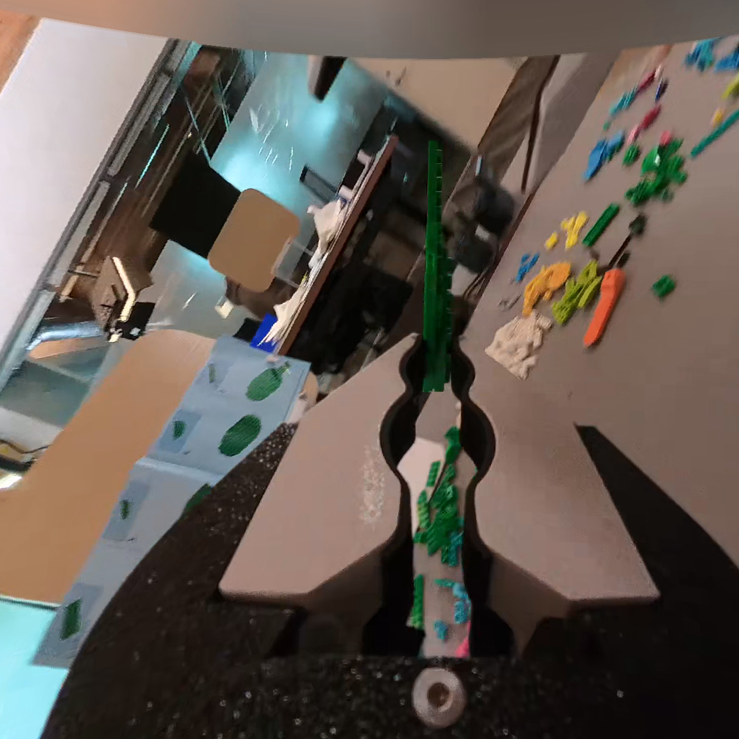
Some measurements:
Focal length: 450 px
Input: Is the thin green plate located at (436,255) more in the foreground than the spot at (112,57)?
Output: yes
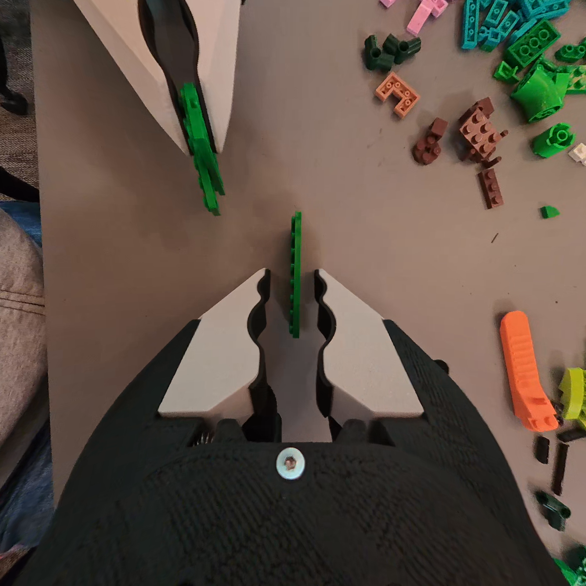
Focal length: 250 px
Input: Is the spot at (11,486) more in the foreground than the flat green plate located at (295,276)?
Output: no
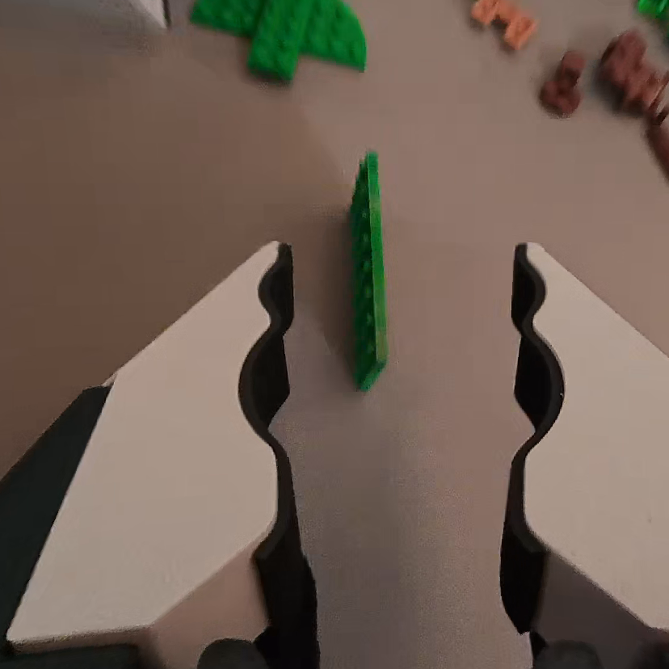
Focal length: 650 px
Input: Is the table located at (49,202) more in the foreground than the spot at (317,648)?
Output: no
